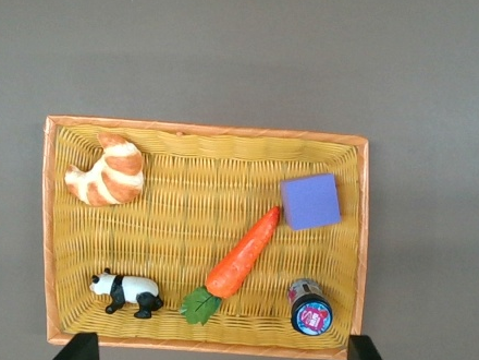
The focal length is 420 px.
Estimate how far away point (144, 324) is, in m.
0.56
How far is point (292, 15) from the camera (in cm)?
56.2
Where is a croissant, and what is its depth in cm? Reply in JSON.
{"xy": [113, 181], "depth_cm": 52.0}
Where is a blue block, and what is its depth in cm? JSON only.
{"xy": [309, 198], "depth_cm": 51.1}
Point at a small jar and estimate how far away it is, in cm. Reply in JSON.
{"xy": [312, 312], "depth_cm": 49.8}
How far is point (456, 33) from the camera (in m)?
0.57
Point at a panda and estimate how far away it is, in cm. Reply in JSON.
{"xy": [126, 288], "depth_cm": 54.8}
